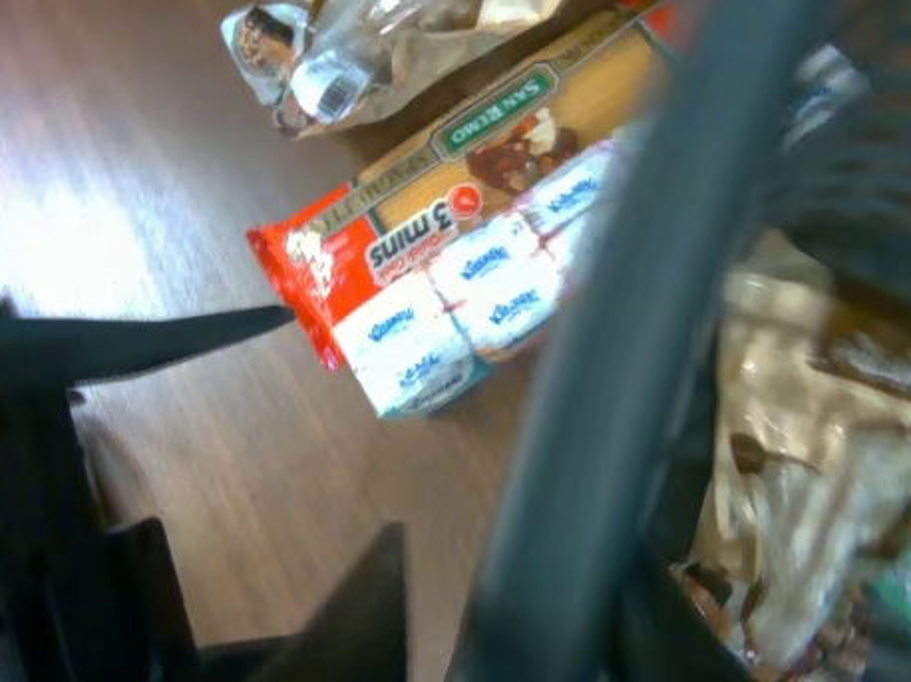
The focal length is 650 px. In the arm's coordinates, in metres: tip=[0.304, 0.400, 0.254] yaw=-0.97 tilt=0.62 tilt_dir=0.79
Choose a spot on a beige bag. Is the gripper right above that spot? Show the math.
Beige bag: at (816, 462)
Where the gripper would land: (510, 558)
Offset right in the picture ~ 0.109 m
Offset up in the picture ~ 0.008 m
Picture right, in the arm's axes = (cos(yaw), sin(yaw)) = (cos(-0.97), sin(-0.97)) = (0.565, -0.825)
Picture up, in the arm's axes = (-sin(yaw), cos(yaw)) = (0.825, 0.565)
Move = offset right * picture right + offset up * picture up = 0.109 * (0.565, -0.825) + 0.008 * (0.825, 0.565) = (0.068, -0.085) m
Target = tip + move = (0.304, 0.400) + (0.068, -0.085) = (0.372, 0.315) m
Length of the move = sqrt(0.068**2 + (-0.085)**2) = 0.109 m
Lined up (within 0.02 m)? 0.109 >= 0.02, so no
